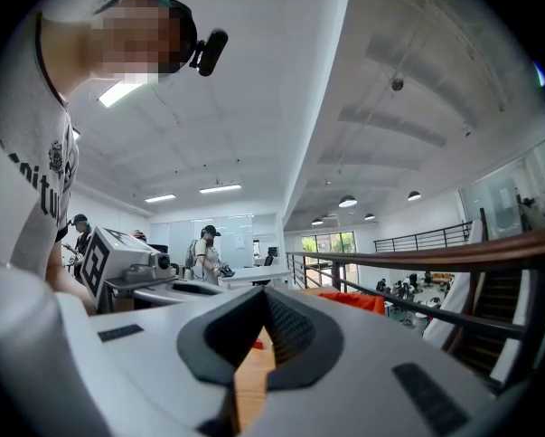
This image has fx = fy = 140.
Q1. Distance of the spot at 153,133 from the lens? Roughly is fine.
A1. It's roughly 212 centimeters from the lens.

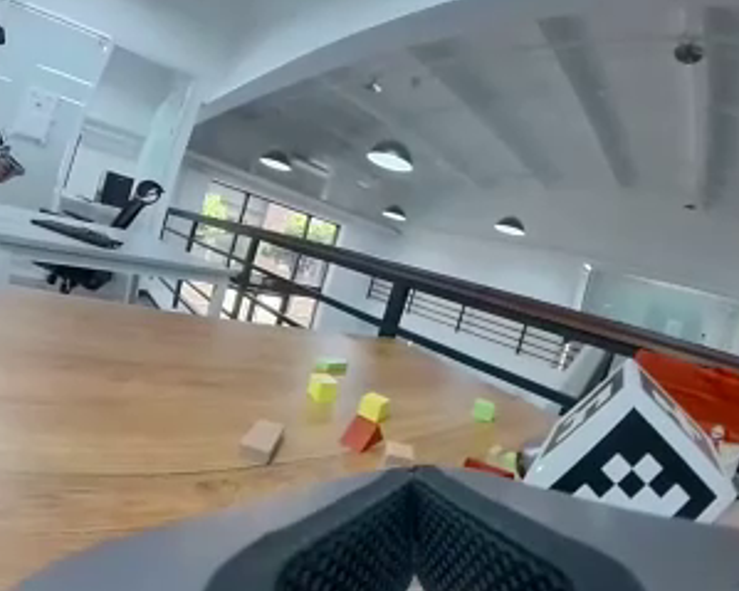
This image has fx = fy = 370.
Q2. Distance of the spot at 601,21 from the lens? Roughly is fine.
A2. It's roughly 223 centimeters from the lens.

